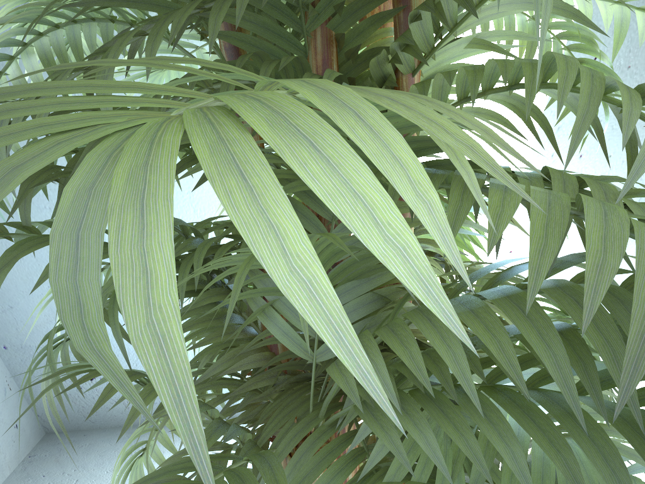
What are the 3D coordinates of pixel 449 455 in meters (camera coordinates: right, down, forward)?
(0.09, 0.14, 0.38)

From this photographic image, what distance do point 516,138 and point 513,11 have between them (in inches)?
12.4

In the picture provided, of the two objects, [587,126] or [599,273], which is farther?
[587,126]

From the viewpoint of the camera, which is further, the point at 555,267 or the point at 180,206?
the point at 180,206

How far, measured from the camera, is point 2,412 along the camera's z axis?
6.62 ft

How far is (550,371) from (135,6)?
0.44 metres

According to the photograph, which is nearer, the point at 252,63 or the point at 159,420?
the point at 252,63

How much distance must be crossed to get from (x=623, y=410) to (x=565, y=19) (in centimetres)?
53

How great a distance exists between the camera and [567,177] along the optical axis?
0.33m

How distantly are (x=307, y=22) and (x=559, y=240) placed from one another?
13.3 inches

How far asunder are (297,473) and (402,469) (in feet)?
0.27

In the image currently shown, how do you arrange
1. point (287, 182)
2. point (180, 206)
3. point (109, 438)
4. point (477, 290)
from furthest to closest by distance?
point (109, 438) → point (180, 206) → point (477, 290) → point (287, 182)

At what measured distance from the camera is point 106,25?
1.99 ft

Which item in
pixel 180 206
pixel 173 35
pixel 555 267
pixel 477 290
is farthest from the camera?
pixel 180 206

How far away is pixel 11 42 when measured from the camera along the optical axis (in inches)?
22.1

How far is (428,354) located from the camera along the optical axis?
13.6 inches

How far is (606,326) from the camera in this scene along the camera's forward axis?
25 centimetres

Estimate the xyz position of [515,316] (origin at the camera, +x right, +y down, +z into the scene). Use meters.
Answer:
(0.10, 0.04, 0.28)

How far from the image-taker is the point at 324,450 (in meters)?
0.42

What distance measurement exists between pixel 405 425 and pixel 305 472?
11 cm

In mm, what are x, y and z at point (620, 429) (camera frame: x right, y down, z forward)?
(144, 91, 271)

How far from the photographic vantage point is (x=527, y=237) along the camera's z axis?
1920mm

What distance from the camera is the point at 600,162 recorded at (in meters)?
1.73
